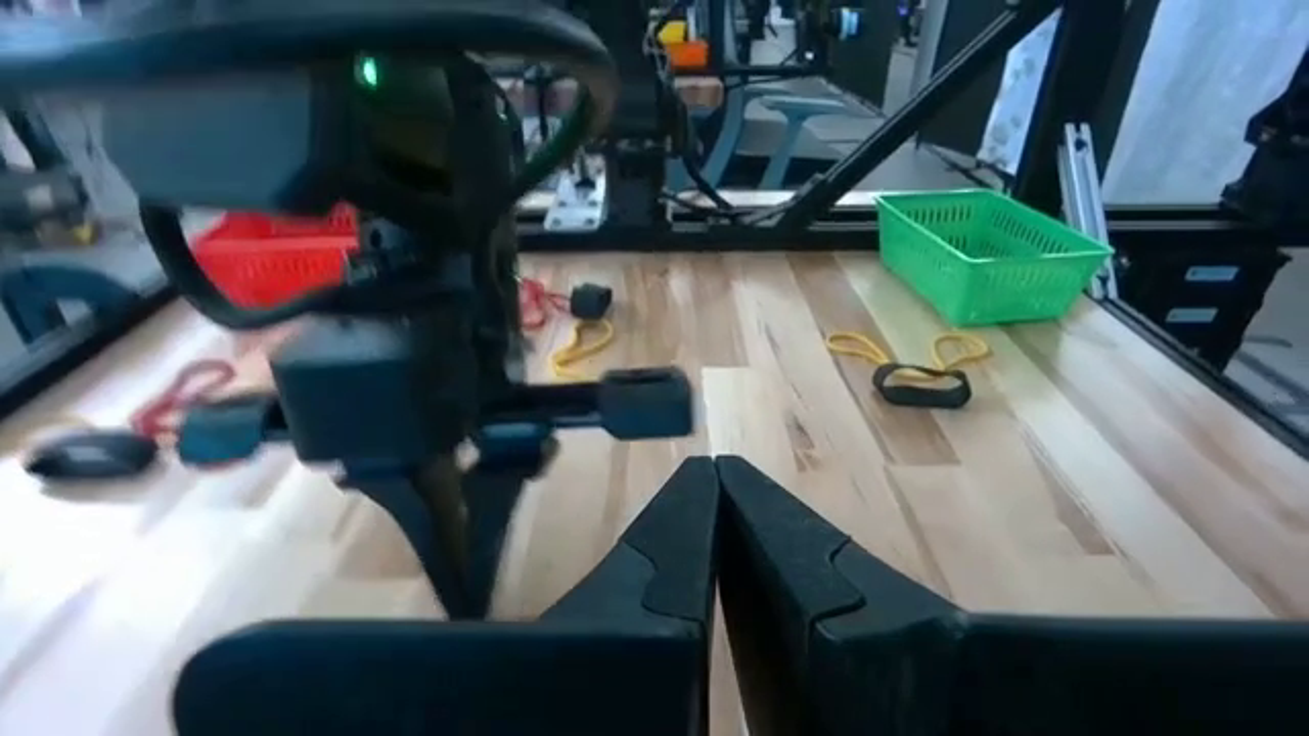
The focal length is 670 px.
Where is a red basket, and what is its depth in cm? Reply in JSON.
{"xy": [271, 256], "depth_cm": 46.7}
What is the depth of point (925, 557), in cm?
29.4
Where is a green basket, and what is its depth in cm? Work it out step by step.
Location: (1003, 266)
Endpoints: (885, 262), (1111, 251)
Apparent span = √((1111 − 885)² + (262 − 251)²) = 226 px
True span ≈ 16.0 cm
Depth = focal length × true span / apparent span = 670 × 16.0 / 226 = 47.4 cm
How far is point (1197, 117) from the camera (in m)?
2.229
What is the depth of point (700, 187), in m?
0.634
